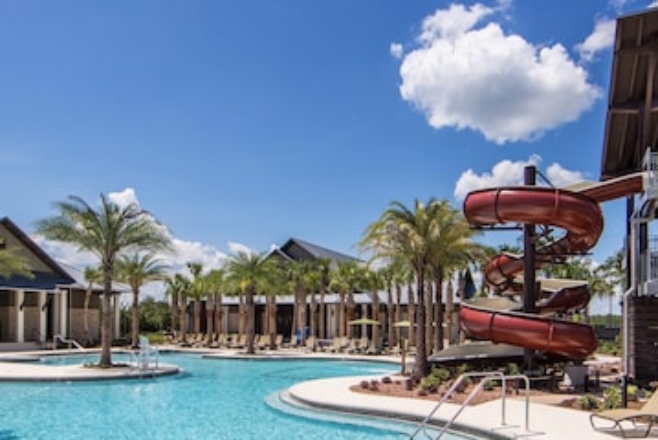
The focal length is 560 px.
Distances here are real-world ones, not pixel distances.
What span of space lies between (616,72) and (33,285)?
115 feet

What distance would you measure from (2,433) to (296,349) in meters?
24.2

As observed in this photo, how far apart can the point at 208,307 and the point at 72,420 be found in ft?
95.8

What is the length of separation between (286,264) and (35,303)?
677 inches

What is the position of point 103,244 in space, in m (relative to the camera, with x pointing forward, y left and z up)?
(23.57, 9.26, -1.10)

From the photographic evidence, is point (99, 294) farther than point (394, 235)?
Yes

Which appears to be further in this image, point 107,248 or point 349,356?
point 349,356

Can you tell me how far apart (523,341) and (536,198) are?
3.76 meters

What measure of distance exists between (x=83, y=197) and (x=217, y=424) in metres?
14.4

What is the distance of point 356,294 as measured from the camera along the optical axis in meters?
40.2

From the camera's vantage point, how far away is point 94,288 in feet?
133

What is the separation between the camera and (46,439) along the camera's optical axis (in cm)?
1077

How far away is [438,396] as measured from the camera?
47.3 ft

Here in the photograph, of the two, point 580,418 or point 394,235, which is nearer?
point 580,418

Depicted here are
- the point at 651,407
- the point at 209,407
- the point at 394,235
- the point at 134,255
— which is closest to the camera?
the point at 651,407

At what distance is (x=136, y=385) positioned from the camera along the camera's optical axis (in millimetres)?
18994

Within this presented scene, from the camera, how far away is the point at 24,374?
2016 cm

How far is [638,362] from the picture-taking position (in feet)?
48.7

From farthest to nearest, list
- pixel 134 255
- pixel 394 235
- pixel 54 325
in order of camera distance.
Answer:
pixel 54 325, pixel 134 255, pixel 394 235

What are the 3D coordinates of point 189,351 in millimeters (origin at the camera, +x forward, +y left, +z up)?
(33399, 8287, -7919)

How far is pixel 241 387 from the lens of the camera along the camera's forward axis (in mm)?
18517

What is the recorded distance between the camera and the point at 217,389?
18082mm

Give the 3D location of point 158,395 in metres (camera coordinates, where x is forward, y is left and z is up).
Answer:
(16.88, 5.15, -5.35)
